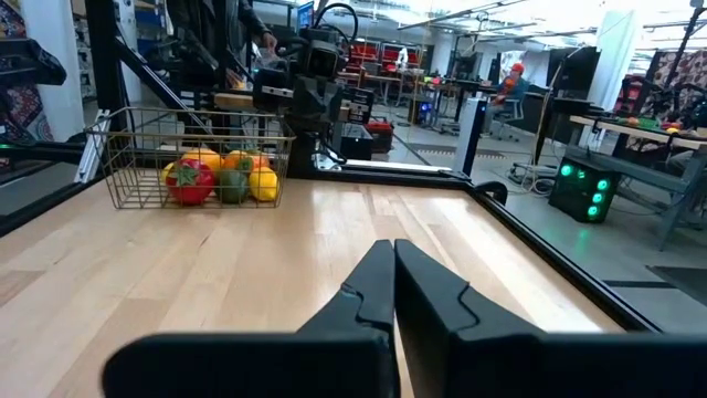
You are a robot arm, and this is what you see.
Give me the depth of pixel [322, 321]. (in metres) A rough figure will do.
0.06 m.
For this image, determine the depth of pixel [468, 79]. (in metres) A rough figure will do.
4.84 m.
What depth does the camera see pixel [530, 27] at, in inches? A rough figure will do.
185 in.
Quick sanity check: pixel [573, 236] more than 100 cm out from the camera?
Yes.
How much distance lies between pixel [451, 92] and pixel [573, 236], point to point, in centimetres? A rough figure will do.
270 cm.
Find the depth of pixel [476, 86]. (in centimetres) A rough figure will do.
456 cm.
